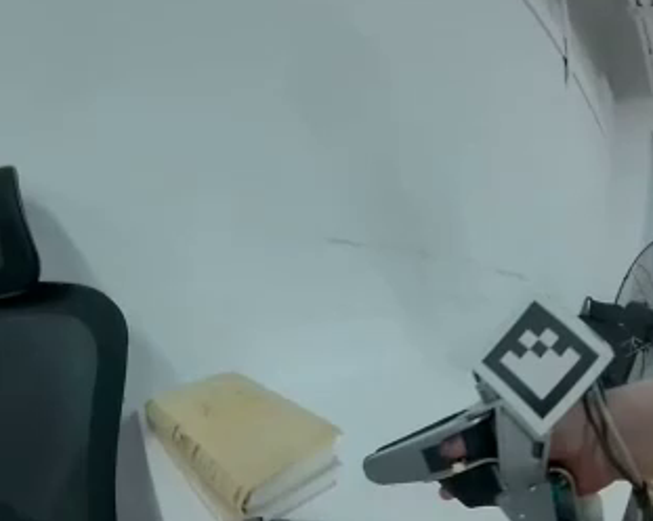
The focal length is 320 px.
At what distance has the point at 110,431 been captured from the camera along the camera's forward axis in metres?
0.294

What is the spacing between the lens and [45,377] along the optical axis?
26.5 centimetres

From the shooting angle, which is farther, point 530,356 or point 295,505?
point 295,505

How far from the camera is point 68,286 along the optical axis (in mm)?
305

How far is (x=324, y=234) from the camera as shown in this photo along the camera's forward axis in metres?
0.629

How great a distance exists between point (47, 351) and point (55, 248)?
164 mm

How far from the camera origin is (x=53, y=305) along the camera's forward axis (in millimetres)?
289

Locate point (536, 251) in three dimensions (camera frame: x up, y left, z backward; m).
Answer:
(0.074, -0.815, -1.197)

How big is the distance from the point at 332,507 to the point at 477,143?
0.947 metres

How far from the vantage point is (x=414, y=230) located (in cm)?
77.4

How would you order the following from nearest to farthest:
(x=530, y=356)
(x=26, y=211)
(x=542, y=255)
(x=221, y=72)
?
(x=530, y=356) < (x=26, y=211) < (x=221, y=72) < (x=542, y=255)

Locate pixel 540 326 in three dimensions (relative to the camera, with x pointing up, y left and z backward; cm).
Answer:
(-3.4, -13.5, -18.5)

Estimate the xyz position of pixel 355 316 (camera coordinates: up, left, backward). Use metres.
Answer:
(-0.119, -0.066, -0.695)

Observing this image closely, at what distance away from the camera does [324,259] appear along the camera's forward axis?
0.635 metres

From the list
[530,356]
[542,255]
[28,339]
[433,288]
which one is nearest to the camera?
[530,356]

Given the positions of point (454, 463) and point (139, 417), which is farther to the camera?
point (139, 417)

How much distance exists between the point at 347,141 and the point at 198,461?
0.599 metres

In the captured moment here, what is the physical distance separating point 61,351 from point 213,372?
28.7 cm

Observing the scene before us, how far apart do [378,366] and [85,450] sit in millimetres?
642

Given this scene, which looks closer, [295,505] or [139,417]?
[295,505]

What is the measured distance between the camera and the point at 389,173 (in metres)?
0.709

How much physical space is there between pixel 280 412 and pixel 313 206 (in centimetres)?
37.9

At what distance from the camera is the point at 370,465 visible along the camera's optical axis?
224mm
